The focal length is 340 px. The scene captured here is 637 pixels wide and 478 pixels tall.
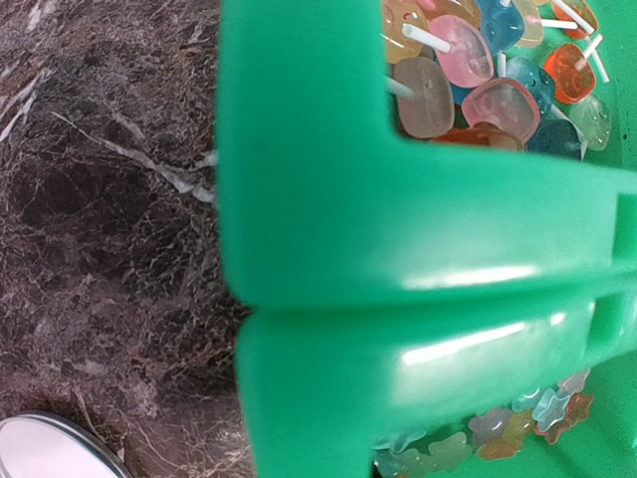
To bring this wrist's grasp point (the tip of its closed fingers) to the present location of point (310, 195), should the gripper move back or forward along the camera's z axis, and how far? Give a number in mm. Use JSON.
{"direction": "back", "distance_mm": 55}

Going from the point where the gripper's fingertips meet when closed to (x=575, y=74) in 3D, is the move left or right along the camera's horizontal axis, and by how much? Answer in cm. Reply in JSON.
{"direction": "right", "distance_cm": 11.8}

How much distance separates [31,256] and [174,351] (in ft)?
0.243

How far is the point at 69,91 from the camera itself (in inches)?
4.33

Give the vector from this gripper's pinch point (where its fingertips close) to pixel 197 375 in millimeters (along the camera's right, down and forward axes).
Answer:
(-47, -1, 30)

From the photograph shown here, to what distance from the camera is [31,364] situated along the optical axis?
10.9 cm

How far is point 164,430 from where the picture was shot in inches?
4.73

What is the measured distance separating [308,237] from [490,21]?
12.8cm

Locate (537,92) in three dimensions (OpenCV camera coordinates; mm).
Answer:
(91, -59, 107)

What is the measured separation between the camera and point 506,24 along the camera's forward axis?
103 mm

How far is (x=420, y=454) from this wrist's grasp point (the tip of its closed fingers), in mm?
54

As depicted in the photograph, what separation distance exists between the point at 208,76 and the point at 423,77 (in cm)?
8.1

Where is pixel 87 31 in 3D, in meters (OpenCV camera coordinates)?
(-0.099, -0.093, 0.110)

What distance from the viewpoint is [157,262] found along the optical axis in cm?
11.9

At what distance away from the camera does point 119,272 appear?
11.7cm

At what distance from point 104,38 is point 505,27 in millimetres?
167

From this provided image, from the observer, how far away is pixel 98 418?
0.115 m

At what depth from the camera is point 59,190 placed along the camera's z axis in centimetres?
11.1

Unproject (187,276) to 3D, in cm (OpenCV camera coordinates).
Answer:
(-4.5, 1.3, 12.1)

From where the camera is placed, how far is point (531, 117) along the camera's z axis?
0.104 meters

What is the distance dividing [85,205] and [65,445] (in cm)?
10.4

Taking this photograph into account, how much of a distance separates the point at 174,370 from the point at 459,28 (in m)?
0.170
